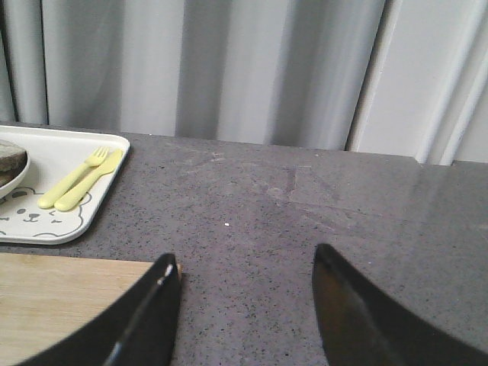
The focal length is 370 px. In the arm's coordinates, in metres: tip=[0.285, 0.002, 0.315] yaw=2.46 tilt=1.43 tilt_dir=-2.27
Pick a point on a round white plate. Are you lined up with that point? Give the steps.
Round white plate: pixel (16, 179)
Spot straight below the gripper: below the image
Offset right in the image ≈ -0.267 m
Offset up in the image ≈ 0.312 m
Image right, in the arm's axes = (cos(yaw), sin(yaw)) = (cos(2.46), sin(2.46)) = (-0.777, 0.630)
Image up, in the arm's axes = (-sin(yaw), cos(yaw)) = (-0.630, -0.777)
Move = offset right * image right + offset up * image up = -0.267 * (-0.777, 0.630) + 0.312 * (-0.630, -0.777) = (0.011, -0.411) m
New position = tip + move = (0.285, 0.002) + (0.011, -0.411) = (0.296, -0.409) m
Length of the move = sqrt(0.011^2 + (-0.411)^2) = 0.411 m
Lined up (within 0.02 m)? 0.411 >= 0.02, so no
